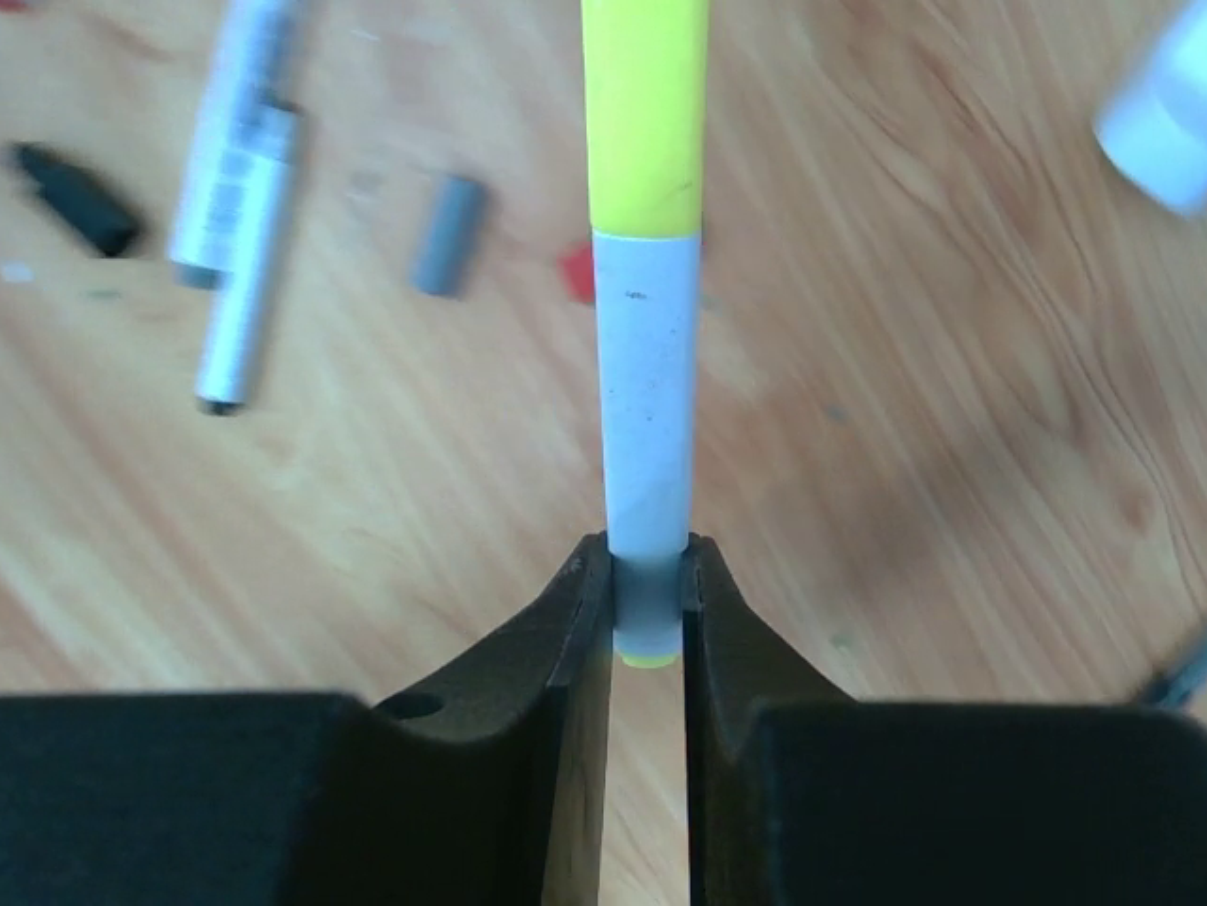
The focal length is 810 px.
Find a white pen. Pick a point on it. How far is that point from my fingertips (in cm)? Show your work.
Where the fingertips would meet: pixel (652, 555), depth ≈ 14.9 cm
White pen: pixel (229, 369), depth ≈ 21.7 cm
Forward = object depth - fingertip depth = 21.7 - 14.9 = 6.8 cm
Right of the fingertips ≈ -11.6 cm
Down from the fingertips ≈ -4.1 cm
Distance = √(forward² + right² + down²) = √(6.8² + (-11.6)² + (-4.1)²) = 14.1 cm
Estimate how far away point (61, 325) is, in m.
0.225
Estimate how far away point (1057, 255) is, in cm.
20.6
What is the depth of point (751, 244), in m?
0.209
